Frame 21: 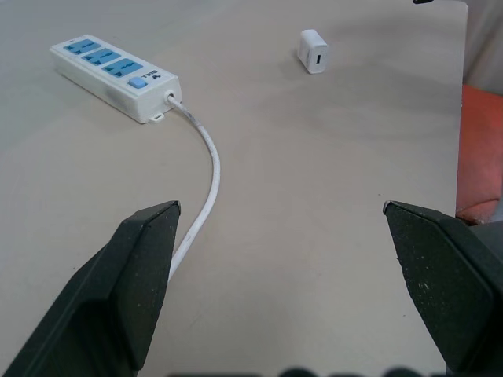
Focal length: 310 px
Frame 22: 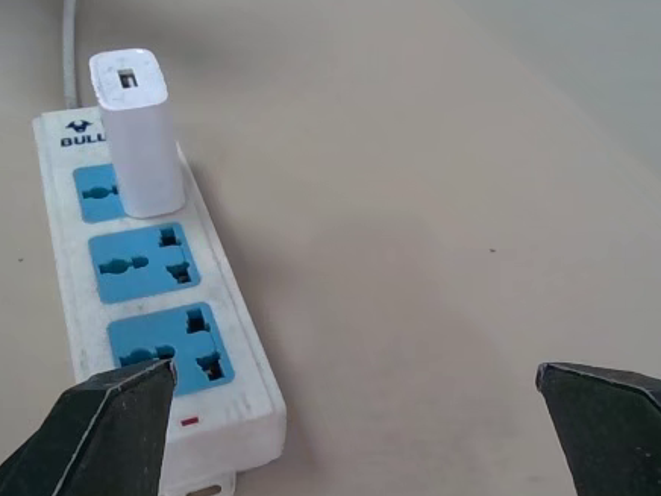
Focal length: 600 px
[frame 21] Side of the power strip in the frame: left.
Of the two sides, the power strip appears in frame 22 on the left.
